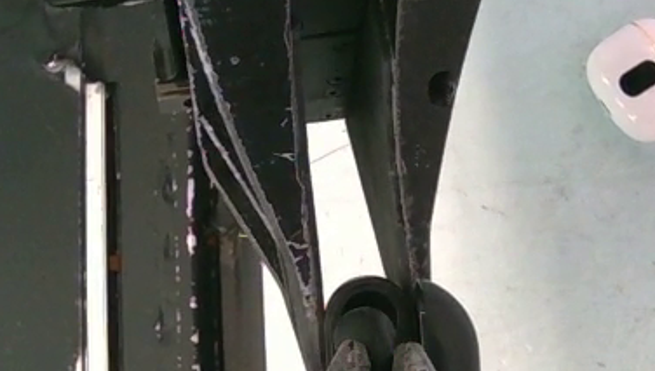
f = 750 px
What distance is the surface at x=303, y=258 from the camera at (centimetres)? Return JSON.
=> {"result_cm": 19.0}
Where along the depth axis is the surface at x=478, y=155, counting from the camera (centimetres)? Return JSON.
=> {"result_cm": 36.3}
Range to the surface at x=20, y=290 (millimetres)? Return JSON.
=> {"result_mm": 398}
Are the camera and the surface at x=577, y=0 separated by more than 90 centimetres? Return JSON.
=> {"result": false}
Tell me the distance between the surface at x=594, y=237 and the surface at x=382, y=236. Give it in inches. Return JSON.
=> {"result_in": 6.5}
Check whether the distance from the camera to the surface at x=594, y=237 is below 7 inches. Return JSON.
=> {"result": false}
